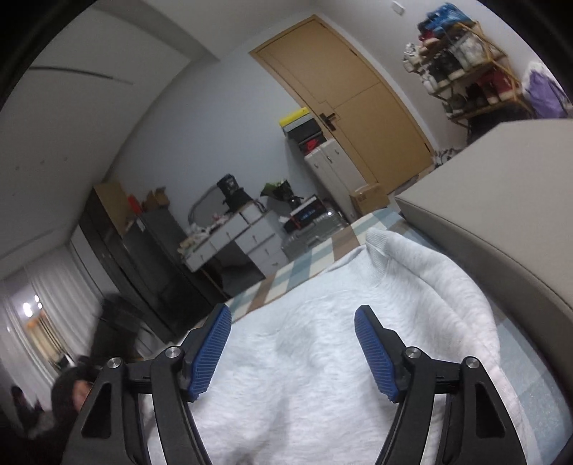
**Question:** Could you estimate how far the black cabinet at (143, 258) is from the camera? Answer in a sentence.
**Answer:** The black cabinet at (143, 258) is at a depth of 7.2 feet.

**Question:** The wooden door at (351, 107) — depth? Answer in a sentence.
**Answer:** From the viewpoint of this photo, the wooden door at (351, 107) is 5.9 feet away.

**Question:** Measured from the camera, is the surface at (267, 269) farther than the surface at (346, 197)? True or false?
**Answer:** true

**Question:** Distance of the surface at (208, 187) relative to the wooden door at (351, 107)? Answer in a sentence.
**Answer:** The wooden door at (351, 107) and the surface at (208, 187) sit about 5.5 feet from each other.

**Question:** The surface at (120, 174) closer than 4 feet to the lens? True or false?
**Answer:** false

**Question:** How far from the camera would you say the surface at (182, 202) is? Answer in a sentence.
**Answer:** The camera sees the surface at (182, 202) at a depth of 7.6 feet.

